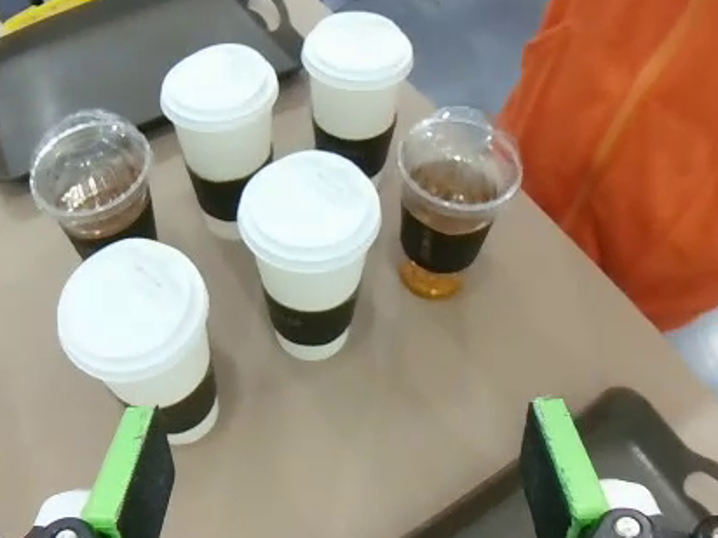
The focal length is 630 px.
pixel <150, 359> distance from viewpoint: 32.8 cm
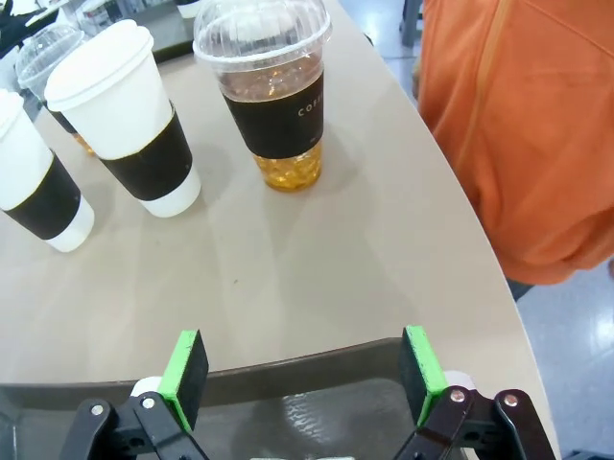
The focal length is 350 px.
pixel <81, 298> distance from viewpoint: 27.6 cm
